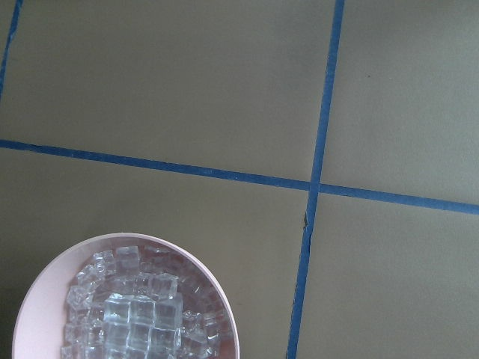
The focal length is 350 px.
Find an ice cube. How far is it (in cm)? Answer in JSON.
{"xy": [127, 254], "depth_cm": 35.0}
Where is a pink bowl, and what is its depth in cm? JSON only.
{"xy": [42, 315], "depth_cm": 33.1}
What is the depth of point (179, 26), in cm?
42.1
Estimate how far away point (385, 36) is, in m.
0.393
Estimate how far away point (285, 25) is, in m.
0.407
